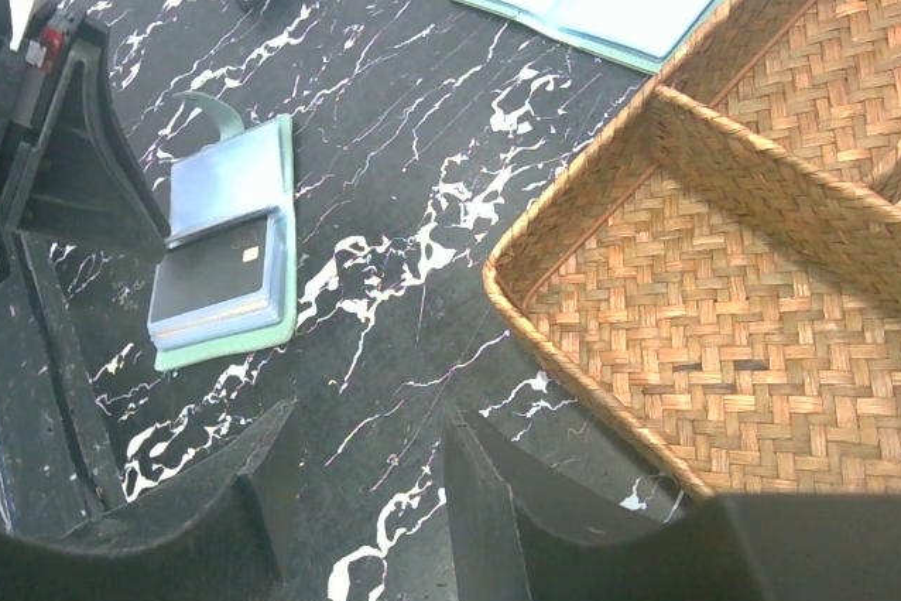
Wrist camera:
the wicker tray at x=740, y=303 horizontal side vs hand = right
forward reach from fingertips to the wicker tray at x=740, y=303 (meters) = 0.088
